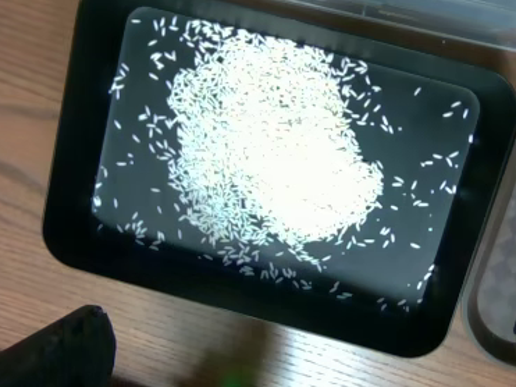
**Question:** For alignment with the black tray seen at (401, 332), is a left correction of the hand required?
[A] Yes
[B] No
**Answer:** B

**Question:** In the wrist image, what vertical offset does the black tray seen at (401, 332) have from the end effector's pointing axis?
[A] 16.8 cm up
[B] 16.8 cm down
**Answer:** B

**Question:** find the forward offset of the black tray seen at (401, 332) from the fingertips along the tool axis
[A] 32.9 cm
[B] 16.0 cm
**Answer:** B

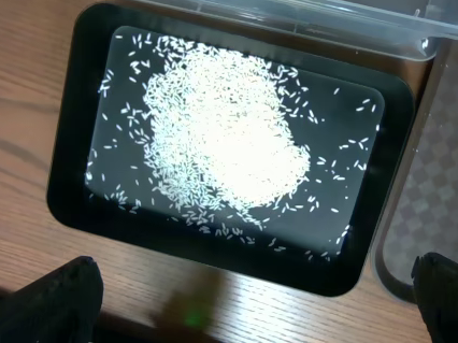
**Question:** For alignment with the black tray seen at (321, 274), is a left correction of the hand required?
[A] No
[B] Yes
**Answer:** A

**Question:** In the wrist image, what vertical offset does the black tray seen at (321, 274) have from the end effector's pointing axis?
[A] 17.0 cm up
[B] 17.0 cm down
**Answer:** B

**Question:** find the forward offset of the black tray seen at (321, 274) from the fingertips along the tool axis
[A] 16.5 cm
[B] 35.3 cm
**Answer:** A

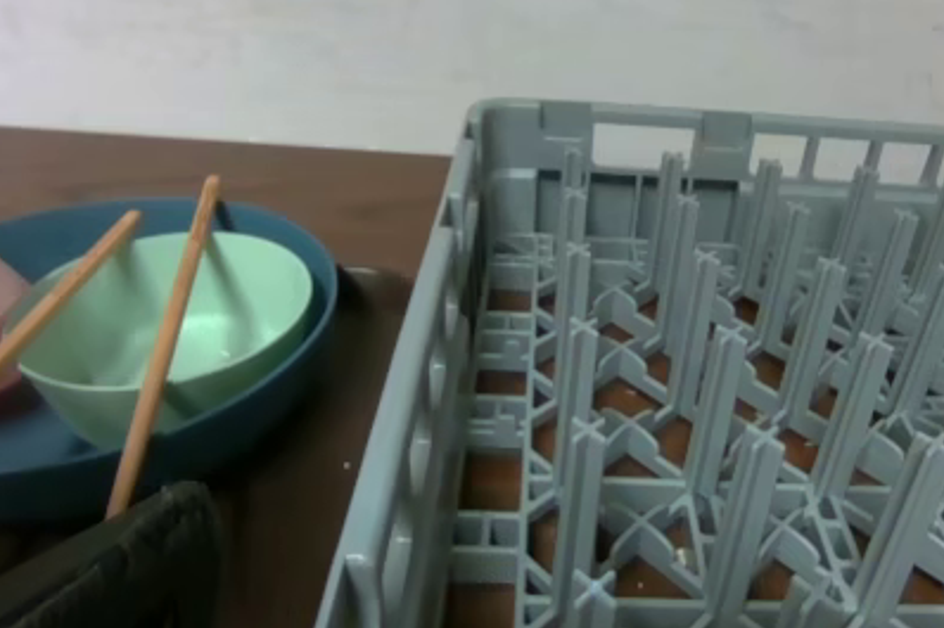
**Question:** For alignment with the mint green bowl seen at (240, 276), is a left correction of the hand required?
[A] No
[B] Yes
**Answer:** B

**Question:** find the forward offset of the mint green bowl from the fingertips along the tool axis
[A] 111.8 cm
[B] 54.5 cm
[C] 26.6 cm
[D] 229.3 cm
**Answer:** C

